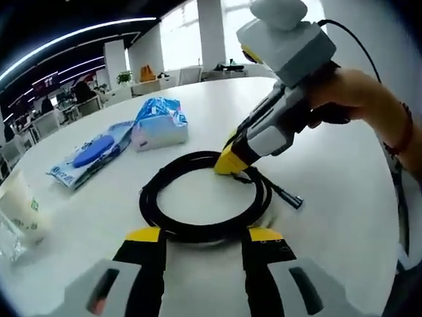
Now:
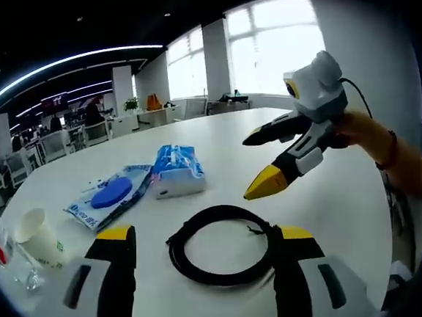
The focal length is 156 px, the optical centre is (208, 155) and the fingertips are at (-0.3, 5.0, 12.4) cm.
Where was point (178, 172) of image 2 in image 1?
[158, 120]
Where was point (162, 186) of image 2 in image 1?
[141, 136]
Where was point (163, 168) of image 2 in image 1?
[143, 117]
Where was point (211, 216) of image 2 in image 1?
[190, 165]
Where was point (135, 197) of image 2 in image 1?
[114, 151]
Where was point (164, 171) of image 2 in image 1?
[143, 119]
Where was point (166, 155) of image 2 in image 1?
[148, 106]
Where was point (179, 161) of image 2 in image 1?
[160, 110]
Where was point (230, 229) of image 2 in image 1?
[212, 177]
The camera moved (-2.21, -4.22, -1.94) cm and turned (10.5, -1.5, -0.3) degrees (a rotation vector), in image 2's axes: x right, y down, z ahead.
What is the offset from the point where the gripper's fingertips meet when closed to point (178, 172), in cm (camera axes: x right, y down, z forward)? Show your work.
Same point in image 1: (158, 120)
Lens distortion: too large to triangulate
Depth by eye ~ 27.1 cm
Right of the camera = (x - centre x) * depth / focal length = (178 - 208) * 27.1 / 156 = -5.2 cm
Down from the camera = (y - centre y) * depth / focal length = (172 - 155) * 27.1 / 156 = 3.0 cm
Offset = (right, down, depth) - fingertips = (-5.2, 3.0, 27.1) - (-0.3, 5.0, 12.4) = (-4.9, -2.0, 14.7) cm
Would the fingertips close on that exact spot? no
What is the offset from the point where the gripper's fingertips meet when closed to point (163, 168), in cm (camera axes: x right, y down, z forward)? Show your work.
Same point in image 1: (143, 117)
Lens distortion: too large to triangulate
Depth by eye ~ 27.2 cm
Right of the camera ~ -8.0 cm
Down from the camera ~ 2.2 cm
Offset = (right, down, depth) - fingertips = (-8.0, 2.2, 27.2) - (-0.3, 5.0, 12.4) = (-7.7, -2.8, 14.8) cm
Would the fingertips close on that exact spot? no
